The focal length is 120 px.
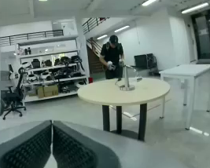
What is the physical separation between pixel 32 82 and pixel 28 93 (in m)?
0.61

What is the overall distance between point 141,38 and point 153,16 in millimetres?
1297

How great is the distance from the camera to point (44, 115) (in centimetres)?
234.3

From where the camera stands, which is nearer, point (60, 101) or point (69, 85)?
point (60, 101)

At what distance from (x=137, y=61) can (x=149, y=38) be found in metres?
1.23

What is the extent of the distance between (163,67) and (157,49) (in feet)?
2.87

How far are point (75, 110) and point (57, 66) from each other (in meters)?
1.35

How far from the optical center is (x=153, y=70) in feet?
18.98

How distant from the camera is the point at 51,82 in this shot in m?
3.17

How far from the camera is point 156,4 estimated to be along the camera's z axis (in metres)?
4.28

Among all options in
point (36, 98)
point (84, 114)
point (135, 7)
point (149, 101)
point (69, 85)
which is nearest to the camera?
point (149, 101)

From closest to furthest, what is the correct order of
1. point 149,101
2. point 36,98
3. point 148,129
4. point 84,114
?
point 149,101 < point 148,129 < point 84,114 < point 36,98

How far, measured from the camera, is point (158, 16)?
5.05 m

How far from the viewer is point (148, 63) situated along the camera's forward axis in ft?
18.83

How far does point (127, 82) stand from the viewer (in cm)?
128.3

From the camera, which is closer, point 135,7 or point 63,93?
point 63,93

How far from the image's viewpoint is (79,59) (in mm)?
3412

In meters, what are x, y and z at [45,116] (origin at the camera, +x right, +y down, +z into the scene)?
(-1.193, 0.743, 2.310)

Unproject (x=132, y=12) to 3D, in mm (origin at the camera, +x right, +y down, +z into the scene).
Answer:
(1344, -2900, 4706)

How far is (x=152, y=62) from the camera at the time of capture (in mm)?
5854

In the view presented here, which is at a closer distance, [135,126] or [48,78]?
[135,126]

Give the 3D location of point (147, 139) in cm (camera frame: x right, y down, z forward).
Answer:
(61.4, 75.1, 169.9)

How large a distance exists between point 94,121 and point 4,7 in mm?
3625
